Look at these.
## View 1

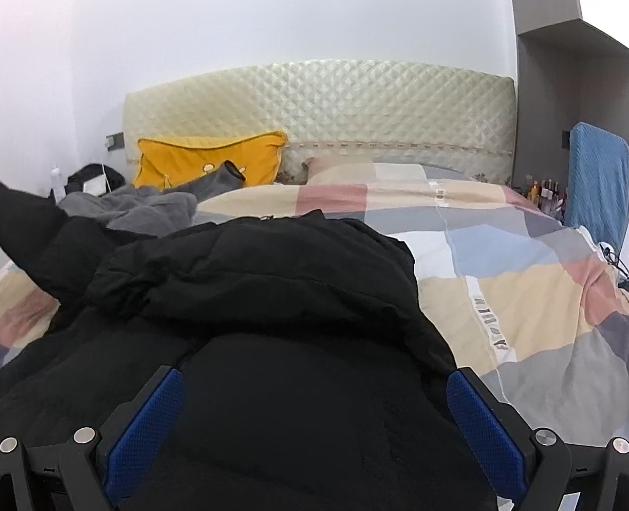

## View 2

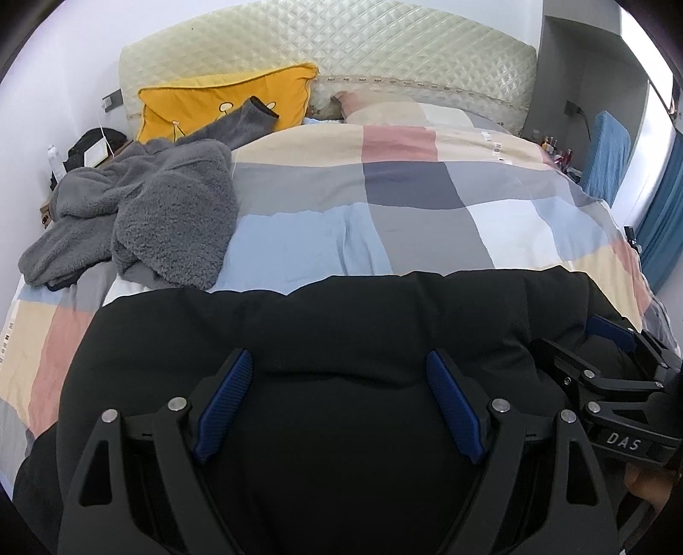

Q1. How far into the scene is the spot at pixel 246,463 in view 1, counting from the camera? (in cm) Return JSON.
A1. {"value_cm": 16.0}

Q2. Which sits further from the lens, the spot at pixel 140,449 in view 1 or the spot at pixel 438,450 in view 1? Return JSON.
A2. {"value": "spot at pixel 438,450 in view 1"}

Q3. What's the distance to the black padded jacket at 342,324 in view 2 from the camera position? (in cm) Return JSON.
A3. {"value_cm": 12.2}

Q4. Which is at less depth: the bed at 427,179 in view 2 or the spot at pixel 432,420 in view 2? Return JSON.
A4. {"value": "spot at pixel 432,420 in view 2"}

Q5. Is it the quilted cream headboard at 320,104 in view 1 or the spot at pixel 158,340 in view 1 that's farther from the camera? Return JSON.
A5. {"value": "quilted cream headboard at 320,104 in view 1"}

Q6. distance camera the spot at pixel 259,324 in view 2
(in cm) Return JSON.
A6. {"value_cm": 12.4}

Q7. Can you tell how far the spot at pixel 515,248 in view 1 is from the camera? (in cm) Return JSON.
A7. {"value_cm": 56.6}

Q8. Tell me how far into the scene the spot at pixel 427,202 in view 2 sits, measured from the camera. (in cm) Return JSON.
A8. {"value_cm": 40.0}

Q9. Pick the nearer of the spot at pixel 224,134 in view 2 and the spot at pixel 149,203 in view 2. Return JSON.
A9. {"value": "spot at pixel 149,203 in view 2"}

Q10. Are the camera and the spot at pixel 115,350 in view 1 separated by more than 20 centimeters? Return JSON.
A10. {"value": true}

